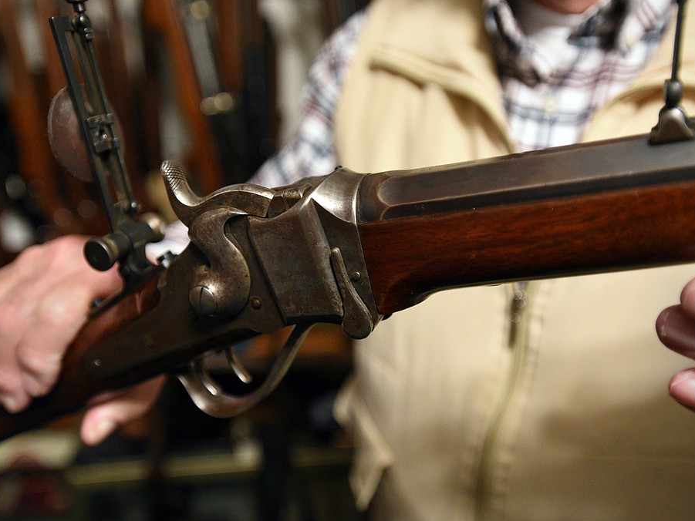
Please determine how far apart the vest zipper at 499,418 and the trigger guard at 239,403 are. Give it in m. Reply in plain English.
The vest zipper at 499,418 and the trigger guard at 239,403 are 0.134 meters apart.

